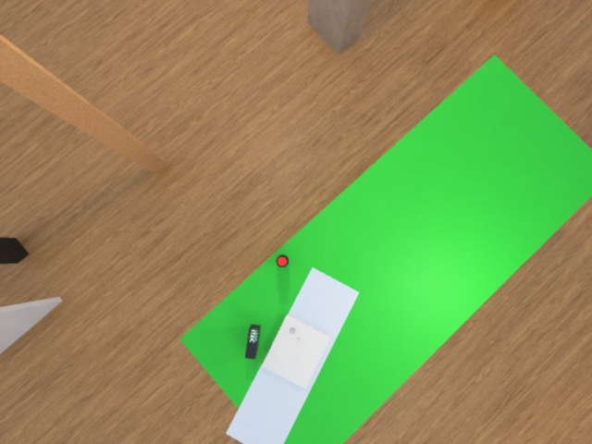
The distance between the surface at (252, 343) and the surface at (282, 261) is 31.3 cm.
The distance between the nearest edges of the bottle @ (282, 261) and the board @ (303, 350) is 17.9 cm.
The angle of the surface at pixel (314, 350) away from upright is 90°.
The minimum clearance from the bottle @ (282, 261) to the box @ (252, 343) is 23.3 cm.
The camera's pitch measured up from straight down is 6°.
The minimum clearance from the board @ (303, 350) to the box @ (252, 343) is 3.4 cm.
